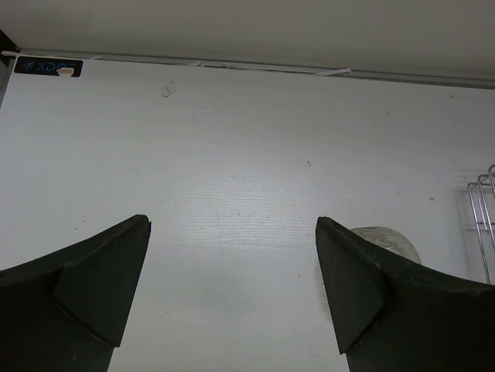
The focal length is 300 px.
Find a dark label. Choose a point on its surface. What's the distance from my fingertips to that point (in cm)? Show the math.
Where the fingertips would meet: at (230, 223), depth ≈ 14.9 cm
Dark label: at (28, 65), depth ≈ 51.9 cm
Ahead = object depth − fingertip depth = 51.9 − 14.9 = 37.0 cm
Right of the fingertips ≈ -36.4 cm
Down from the fingertips ≈ -23.0 cm
Total distance = √(ahead² + right² + down²) = √(37.0² + (-36.4)² + (-23.0)²) = 56.8 cm
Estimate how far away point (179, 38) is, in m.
0.512
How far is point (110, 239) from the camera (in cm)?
10.9
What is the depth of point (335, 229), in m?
0.120
